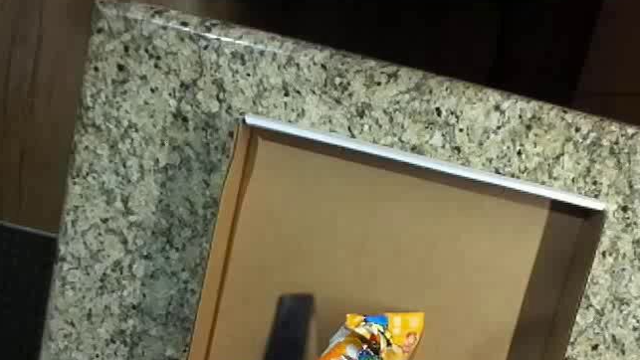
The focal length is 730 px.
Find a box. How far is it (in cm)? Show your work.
Pixel: (370, 226)
Opposite edges: (208, 259), (565, 350)
Apparent span = √((565 − 208)² + (350 − 259)²) = 368 px
True span ≈ 33.5 cm
Distance from the camera = focal length × true span / apparent span = 730 × 33.5 / 368 = 66.5 cm
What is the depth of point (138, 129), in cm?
66.6
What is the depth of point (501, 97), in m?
0.64
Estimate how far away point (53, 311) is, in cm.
70.8
